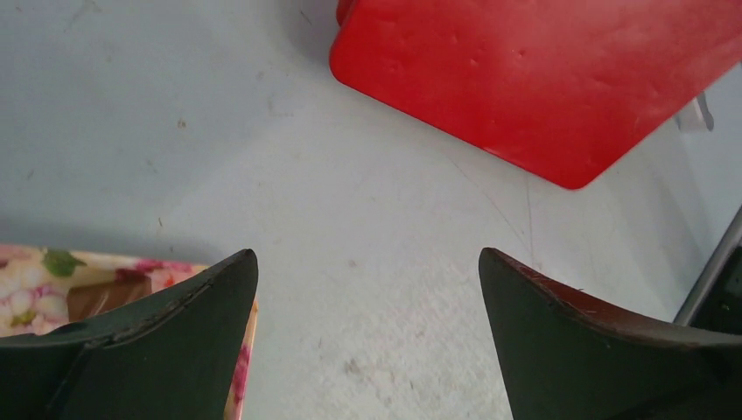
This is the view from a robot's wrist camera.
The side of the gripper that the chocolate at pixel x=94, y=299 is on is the left.
